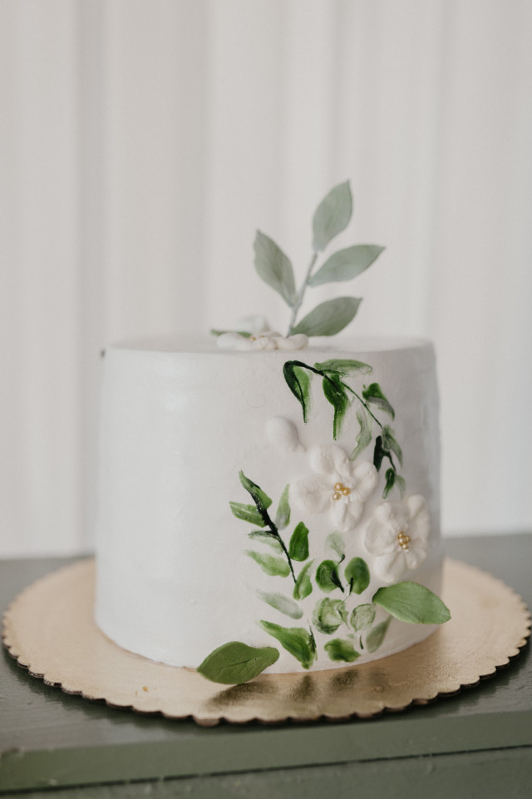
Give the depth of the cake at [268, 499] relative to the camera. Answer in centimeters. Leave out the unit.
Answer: 57.5
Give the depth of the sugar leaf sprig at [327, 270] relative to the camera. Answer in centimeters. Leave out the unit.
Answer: 63.5
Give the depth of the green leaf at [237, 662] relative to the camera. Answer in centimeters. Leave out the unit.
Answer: 57.0
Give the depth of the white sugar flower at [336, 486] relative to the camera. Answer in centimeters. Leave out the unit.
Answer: 58.0
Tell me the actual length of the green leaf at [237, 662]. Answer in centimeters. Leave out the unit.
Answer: 3.8
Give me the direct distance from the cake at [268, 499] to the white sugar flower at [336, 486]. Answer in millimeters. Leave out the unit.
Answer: 33
